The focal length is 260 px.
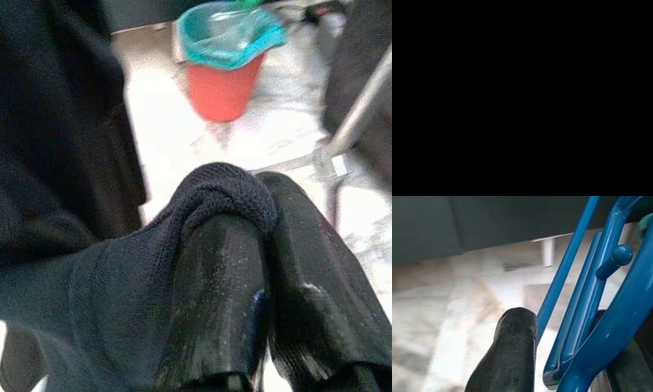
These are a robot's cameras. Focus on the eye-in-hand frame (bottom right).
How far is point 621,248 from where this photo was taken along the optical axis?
0.09m

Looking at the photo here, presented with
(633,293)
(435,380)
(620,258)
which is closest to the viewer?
(633,293)

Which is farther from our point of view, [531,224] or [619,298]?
[531,224]

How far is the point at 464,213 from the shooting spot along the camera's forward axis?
32.47 inches

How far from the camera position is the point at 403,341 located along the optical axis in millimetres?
910

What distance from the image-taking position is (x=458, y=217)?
2.726 feet

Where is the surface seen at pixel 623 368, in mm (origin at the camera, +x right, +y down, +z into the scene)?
(25, 18, 60)

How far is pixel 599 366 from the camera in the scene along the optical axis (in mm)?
62

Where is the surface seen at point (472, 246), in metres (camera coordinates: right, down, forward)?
(-0.172, -0.161, 0.904)

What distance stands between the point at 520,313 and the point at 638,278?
0.04m

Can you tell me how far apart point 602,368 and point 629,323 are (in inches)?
0.57

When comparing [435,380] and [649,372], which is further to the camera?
[435,380]

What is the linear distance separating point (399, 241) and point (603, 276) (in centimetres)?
87.8

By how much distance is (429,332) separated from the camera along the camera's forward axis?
92.9cm

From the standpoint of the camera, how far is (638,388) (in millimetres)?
56

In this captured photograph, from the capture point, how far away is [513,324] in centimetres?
7.9

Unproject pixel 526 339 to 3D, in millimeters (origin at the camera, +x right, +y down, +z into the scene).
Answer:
(1, 13, 72)

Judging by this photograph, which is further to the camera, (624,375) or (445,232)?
(445,232)

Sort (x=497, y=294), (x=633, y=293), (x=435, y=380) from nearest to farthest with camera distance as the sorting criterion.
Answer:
(x=633, y=293) → (x=435, y=380) → (x=497, y=294)

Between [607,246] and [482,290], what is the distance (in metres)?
0.97

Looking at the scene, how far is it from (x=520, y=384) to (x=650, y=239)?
0.153 ft

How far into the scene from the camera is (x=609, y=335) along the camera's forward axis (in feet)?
0.19

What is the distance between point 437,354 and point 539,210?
591 millimetres
